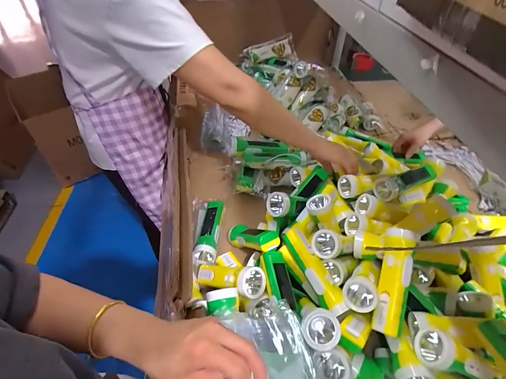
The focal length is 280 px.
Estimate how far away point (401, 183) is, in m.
0.625
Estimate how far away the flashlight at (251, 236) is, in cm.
59.9
